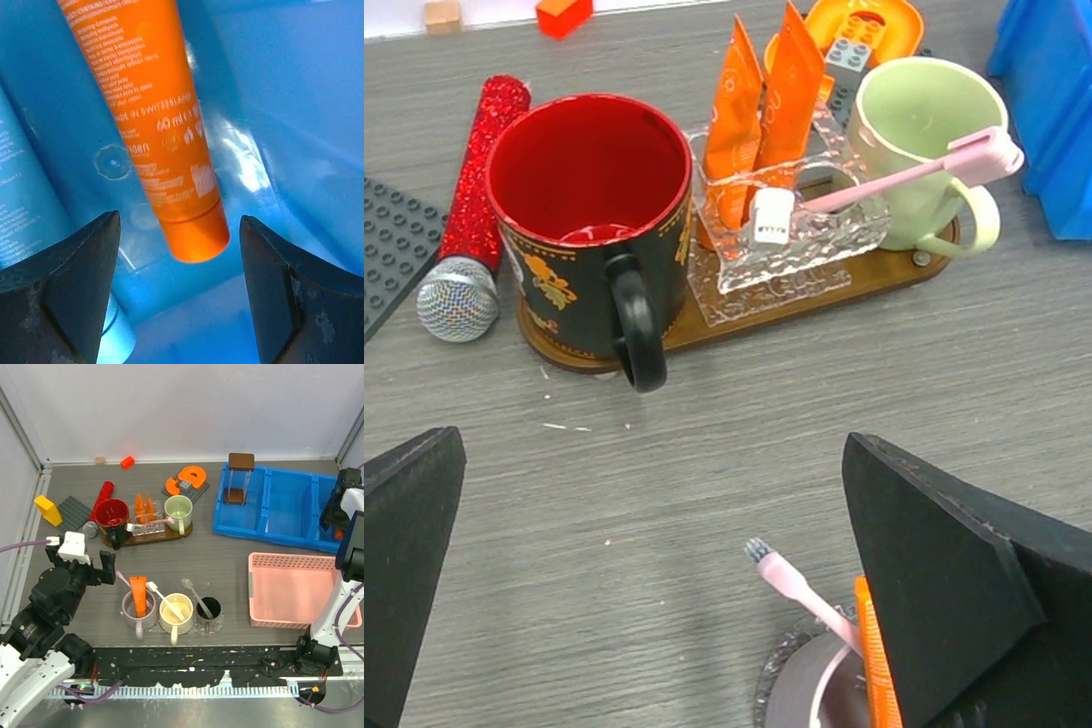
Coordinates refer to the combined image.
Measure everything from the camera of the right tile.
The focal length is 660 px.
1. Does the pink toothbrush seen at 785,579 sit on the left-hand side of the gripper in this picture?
no
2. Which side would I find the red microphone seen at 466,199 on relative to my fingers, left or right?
left
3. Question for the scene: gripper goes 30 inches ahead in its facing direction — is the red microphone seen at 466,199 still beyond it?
no
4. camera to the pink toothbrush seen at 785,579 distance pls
roughly 8.9 inches
